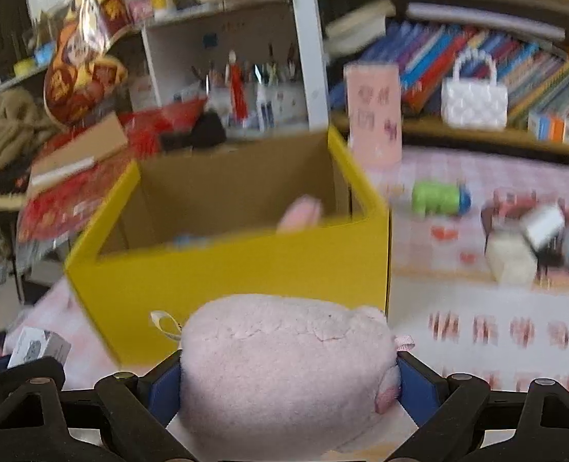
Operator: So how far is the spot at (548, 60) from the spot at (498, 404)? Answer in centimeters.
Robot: 74.9 cm
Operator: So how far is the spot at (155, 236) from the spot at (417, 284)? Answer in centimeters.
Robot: 31.0 cm
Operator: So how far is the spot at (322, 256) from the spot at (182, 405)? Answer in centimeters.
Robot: 16.8 cm
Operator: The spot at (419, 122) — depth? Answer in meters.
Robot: 0.668 m
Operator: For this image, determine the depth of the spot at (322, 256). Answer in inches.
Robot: 10.3 in
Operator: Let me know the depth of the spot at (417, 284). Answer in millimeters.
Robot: 357 mm
